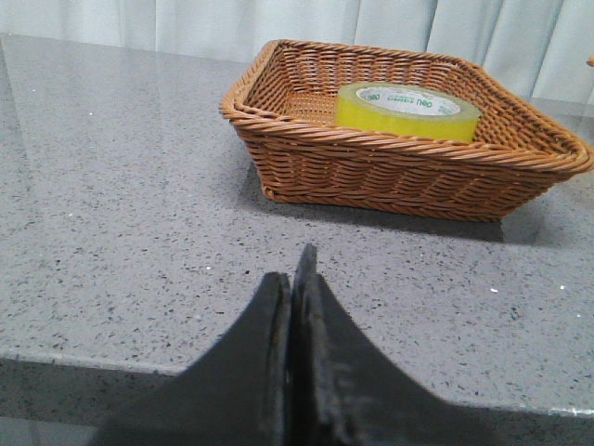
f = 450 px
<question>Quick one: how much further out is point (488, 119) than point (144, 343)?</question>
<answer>226 mm</answer>
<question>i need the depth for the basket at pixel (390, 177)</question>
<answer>289 mm</answer>
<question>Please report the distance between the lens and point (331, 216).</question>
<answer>313 mm</answer>
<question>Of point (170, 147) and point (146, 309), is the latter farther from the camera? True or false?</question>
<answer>false</answer>
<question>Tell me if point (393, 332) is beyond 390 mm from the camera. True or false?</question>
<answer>false</answer>
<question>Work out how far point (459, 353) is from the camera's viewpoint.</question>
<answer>210 mm</answer>
